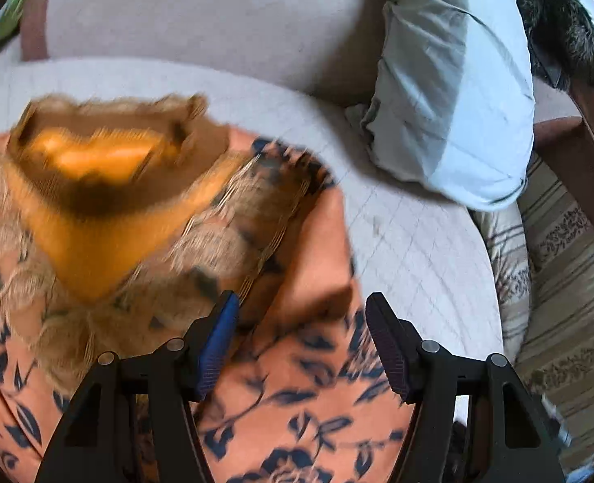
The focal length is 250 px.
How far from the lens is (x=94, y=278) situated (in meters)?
0.109

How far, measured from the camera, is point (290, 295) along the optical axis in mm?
139

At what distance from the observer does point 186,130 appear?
135 millimetres

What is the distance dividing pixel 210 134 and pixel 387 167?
0.603ft

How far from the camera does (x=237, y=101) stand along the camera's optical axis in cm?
21.5

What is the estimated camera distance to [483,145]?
0.664ft

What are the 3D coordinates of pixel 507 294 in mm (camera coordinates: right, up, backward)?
(391, -101, -340)

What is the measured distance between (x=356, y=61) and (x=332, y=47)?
0.117 feet

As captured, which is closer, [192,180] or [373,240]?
[192,180]

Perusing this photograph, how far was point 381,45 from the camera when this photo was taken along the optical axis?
22.1 centimetres

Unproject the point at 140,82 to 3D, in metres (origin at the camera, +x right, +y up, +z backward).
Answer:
(-0.152, 0.153, -0.173)

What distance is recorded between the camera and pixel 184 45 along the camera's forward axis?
0.200 meters

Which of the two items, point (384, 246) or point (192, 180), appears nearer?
point (192, 180)

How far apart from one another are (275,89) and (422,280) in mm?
266

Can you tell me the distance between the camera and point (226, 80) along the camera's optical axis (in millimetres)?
219

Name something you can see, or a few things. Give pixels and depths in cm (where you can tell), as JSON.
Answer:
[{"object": "striped beige cushion", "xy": [570, 317]}, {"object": "pale blue pillow", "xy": [460, 93], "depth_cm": 15.6}, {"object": "quilted pale pink bed cover", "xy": [419, 256], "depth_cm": 25.8}]

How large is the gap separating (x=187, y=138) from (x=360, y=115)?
9.03 inches

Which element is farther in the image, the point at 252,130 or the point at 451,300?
the point at 451,300
